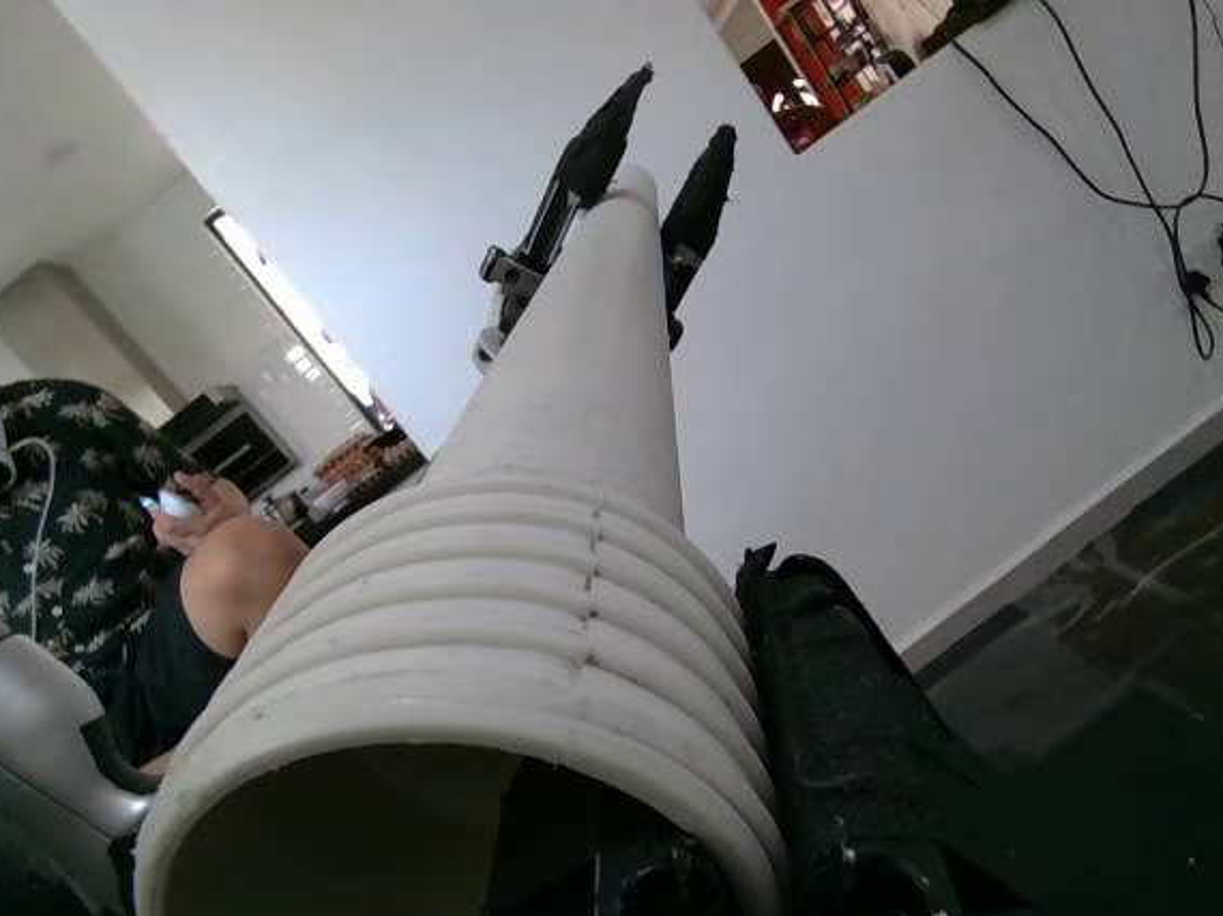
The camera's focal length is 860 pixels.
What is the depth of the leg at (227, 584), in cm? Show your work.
Physical size ≈ 15.5 cm
Edge pixels: (197, 632), (267, 524)
Size in pixels = √((267 - 197)² + (632 - 524)²) = 129 px
Depth = focal length × physical size / size in pixels = 860 × 15.5 / 129 = 103.3 cm
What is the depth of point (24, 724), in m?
0.353
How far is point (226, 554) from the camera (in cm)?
102.6
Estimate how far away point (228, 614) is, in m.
1.026
